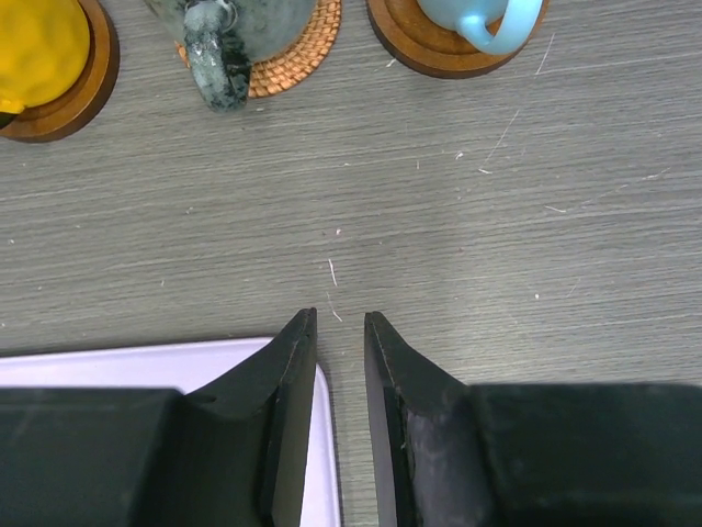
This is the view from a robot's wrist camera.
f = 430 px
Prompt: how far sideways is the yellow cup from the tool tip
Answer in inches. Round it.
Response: 6 inches left.

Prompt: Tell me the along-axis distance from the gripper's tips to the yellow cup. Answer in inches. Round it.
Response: 6 inches.

